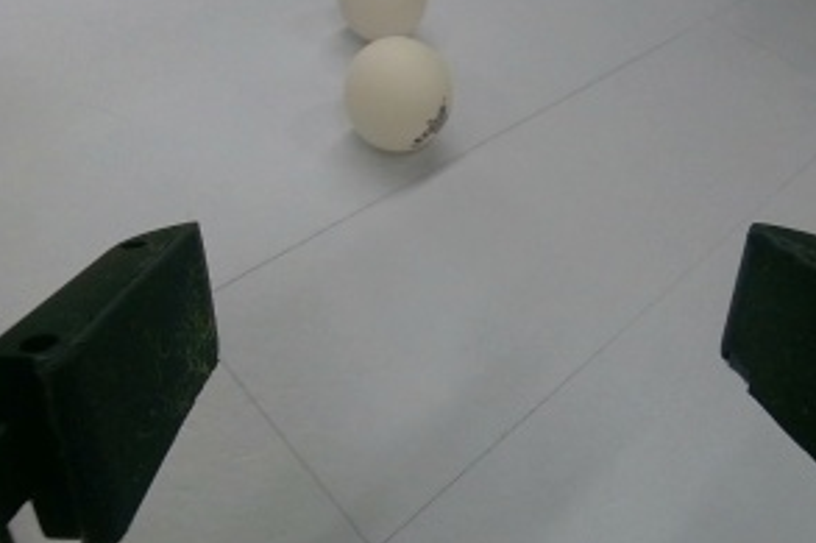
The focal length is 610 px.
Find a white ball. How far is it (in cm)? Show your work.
Position in the image: (399, 76)
Edges: (398, 37), (398, 151)
Apparent span = 151 − 37 = 114 px
Real span ≈ 3.9 cm
Depth = focal length × real span ÷ apparent span = 610 × 3.9 ÷ 114 = 20.9 cm
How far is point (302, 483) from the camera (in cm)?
15.3
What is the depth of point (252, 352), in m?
0.174
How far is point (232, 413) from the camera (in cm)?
16.2
